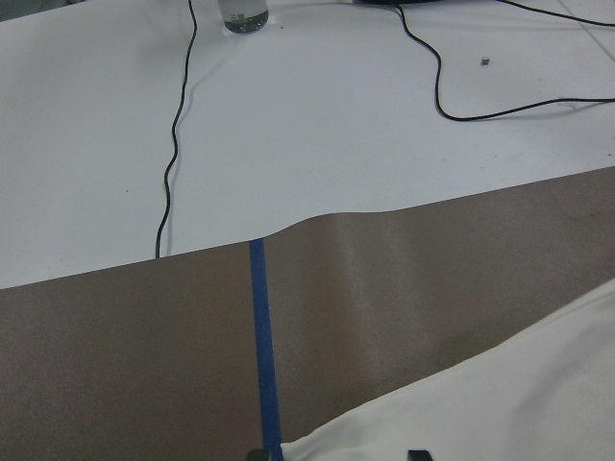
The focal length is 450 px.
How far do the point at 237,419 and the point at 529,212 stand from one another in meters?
0.234

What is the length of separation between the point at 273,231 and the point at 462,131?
0.179m

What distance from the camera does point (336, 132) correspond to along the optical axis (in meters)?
0.387

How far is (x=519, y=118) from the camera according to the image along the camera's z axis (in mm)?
370

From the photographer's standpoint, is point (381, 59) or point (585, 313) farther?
point (381, 59)

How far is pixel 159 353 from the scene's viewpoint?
27.3 centimetres

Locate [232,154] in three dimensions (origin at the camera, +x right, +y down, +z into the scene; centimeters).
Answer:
(-6.6, -6.9, 38.8)

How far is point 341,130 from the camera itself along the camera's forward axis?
0.388 meters

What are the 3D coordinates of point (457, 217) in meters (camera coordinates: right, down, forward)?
(0.105, -0.011, 0.312)

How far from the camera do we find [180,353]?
272 mm

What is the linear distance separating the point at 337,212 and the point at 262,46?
0.272 meters

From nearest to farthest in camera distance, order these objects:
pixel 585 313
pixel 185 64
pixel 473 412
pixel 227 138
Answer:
pixel 473 412 → pixel 585 313 → pixel 227 138 → pixel 185 64

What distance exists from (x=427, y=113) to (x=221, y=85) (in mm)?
216

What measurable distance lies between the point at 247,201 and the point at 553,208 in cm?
21.9

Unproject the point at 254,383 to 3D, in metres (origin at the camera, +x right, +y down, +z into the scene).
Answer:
(-0.031, 0.088, 0.260)

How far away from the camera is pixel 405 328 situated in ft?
0.892

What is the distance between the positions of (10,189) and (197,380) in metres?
0.264

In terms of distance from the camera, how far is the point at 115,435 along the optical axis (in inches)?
9.81

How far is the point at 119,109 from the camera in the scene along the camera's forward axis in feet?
1.529

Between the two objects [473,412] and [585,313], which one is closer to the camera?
[473,412]

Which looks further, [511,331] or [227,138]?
[227,138]

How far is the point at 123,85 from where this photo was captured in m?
0.491

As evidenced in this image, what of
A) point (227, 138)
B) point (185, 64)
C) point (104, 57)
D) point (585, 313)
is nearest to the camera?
point (585, 313)
